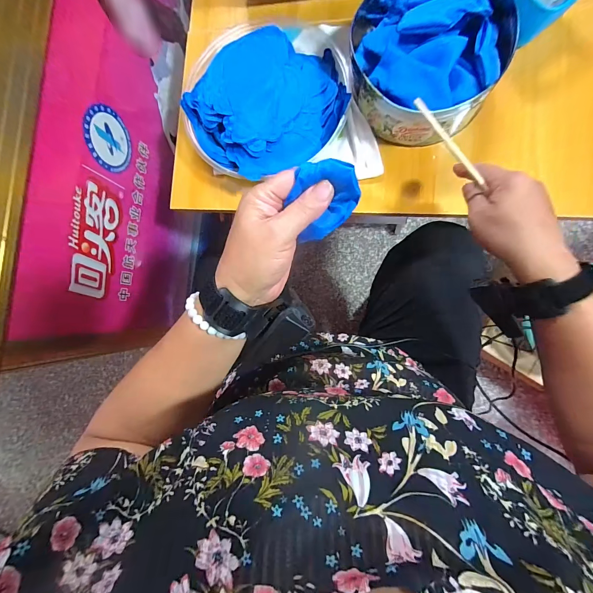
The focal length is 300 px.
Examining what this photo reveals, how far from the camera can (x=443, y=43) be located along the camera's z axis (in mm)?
338

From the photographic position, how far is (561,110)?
1.275 ft

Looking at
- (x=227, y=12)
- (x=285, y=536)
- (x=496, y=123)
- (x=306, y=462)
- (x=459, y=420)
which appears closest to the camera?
(x=285, y=536)

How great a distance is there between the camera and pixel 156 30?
50.9cm

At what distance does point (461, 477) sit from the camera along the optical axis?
0.18 meters

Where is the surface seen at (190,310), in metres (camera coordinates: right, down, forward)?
(-0.090, 0.011, 0.252)

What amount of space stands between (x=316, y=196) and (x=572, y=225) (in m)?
0.95

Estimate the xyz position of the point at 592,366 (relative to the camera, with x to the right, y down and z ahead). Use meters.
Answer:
(0.258, 0.061, 0.259)

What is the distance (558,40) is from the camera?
39.7 centimetres

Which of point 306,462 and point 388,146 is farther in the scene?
point 388,146

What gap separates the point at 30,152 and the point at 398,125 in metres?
0.43

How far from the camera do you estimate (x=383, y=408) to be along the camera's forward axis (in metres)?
0.23

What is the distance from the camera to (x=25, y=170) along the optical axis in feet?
1.07

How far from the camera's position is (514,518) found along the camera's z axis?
16.7 centimetres

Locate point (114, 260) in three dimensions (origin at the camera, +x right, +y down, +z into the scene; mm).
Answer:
(-294, -58, 481)

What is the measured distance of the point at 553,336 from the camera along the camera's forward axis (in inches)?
11.08

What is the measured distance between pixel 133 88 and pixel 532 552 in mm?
745

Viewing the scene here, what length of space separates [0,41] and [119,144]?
177 mm

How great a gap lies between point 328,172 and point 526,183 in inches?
8.24

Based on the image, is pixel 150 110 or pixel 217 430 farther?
pixel 150 110

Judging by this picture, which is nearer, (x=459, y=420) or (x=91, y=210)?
(x=459, y=420)

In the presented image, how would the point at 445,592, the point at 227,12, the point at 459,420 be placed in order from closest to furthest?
the point at 445,592
the point at 459,420
the point at 227,12

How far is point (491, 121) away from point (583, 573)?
47.5 centimetres
